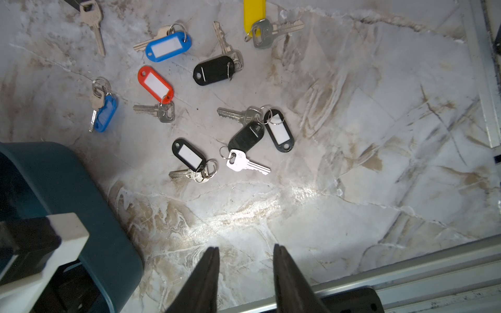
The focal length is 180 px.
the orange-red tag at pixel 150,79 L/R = left
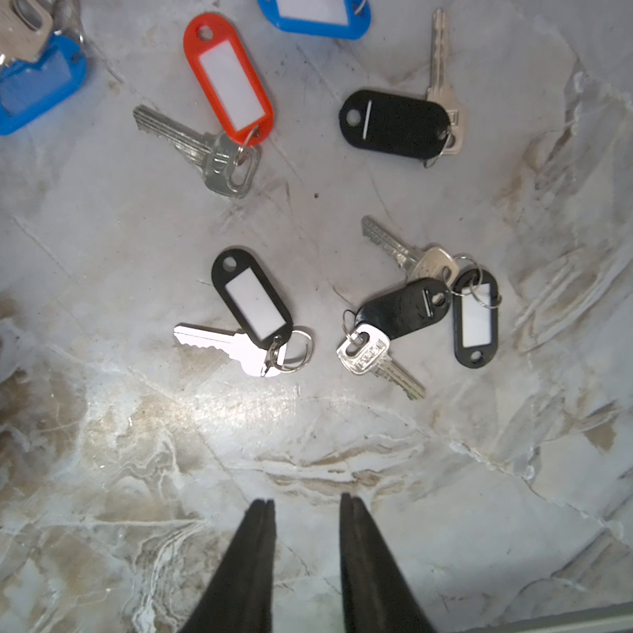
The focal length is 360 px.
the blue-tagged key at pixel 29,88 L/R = left
